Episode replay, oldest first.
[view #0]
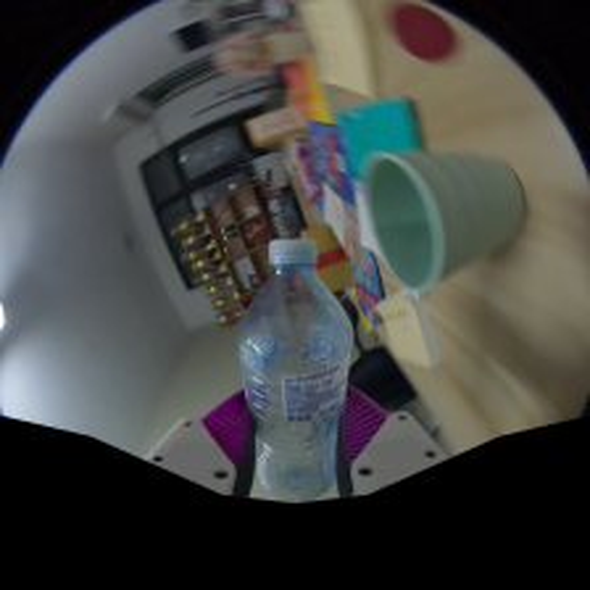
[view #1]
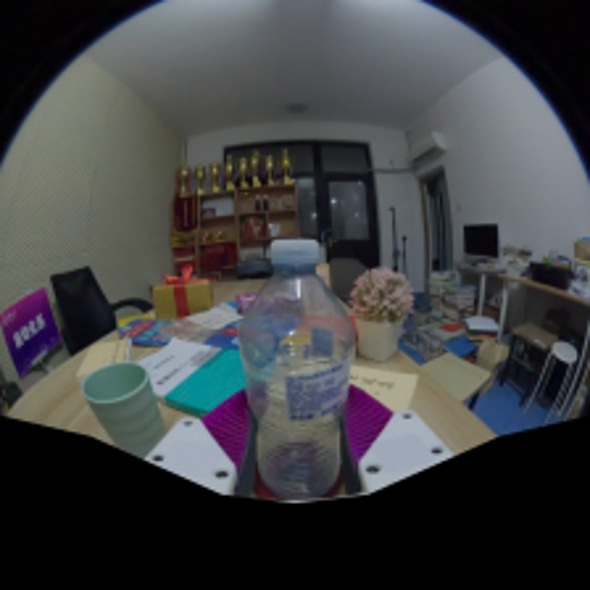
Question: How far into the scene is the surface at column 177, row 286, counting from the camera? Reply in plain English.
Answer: From where the picture was taken, the surface at column 177, row 286 is about 2.2 ft away.

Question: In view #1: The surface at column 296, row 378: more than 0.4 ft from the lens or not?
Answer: no

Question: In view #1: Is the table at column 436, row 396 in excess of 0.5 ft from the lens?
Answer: yes

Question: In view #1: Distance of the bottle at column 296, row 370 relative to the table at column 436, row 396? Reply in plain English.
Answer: Between the table at column 436, row 396 and the bottle at column 296, row 370, the distance is 0.9 ft.

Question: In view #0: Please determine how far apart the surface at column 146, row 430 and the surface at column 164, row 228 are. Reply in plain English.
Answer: From the surface at column 146, row 430 to the surface at column 164, row 228 it is 9.5 ft.

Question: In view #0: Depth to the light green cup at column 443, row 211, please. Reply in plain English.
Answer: From where the picture was taken, the light green cup at column 443, row 211 is about 0.3 ft away.

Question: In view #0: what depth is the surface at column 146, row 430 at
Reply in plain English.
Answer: The surface at column 146, row 430 is at a depth of 6.2 ft.

